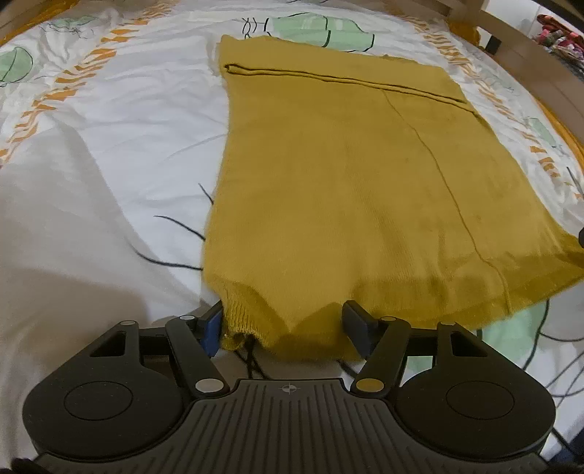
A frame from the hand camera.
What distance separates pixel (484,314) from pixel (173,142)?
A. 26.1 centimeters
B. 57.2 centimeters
A
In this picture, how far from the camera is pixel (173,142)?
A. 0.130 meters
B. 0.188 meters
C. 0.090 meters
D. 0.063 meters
B
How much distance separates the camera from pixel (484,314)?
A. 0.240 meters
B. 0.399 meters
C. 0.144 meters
C
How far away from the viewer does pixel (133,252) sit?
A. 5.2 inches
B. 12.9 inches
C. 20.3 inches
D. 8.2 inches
A
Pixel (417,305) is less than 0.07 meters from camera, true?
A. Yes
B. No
B
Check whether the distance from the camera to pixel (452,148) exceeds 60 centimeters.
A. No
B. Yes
A
